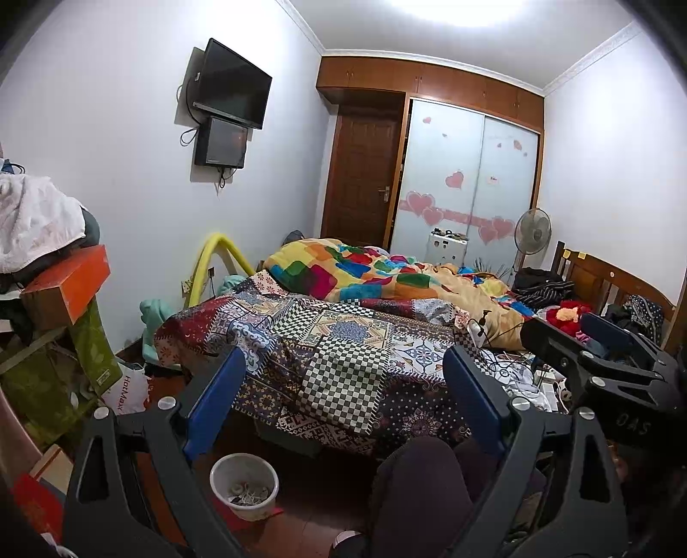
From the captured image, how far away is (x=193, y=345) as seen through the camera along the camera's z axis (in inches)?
25.17

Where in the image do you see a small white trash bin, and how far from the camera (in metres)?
(245,485), 0.583 metres

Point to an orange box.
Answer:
(69, 288)

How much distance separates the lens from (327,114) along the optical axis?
9.514 ft

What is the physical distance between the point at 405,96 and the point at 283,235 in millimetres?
1934

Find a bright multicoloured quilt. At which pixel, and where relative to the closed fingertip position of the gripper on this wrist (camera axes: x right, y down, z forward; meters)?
[365, 271], offset (0.105, -0.062, 1.144)

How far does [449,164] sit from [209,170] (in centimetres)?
214.5

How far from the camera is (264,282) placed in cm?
113.2

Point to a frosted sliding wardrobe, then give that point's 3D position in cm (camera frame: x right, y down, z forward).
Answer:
(464, 172), at (120.1, -104.2, 229.4)

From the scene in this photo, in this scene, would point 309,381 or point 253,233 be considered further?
point 253,233

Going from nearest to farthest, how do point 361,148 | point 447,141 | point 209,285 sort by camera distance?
point 209,285, point 447,141, point 361,148

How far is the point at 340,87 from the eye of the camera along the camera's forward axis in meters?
2.302

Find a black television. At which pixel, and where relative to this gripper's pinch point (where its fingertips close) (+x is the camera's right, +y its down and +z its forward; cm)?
[234, 84], offset (-64.6, -117.2, 102.3)

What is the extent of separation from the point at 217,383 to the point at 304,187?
2961mm

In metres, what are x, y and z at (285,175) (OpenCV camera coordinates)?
(-0.554, -0.958, 2.327)

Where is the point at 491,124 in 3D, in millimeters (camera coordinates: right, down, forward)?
(1516, -1567, 2068)

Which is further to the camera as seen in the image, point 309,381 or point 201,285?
point 201,285

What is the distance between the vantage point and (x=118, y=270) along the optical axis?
878 millimetres

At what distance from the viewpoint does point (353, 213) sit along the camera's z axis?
3296mm

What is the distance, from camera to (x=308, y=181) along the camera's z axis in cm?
289.4

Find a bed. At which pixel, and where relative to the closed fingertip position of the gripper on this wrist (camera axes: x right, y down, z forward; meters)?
(344, 344), offset (0.001, 0.153, 0.592)

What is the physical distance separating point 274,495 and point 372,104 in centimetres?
348.9

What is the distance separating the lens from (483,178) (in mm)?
2266
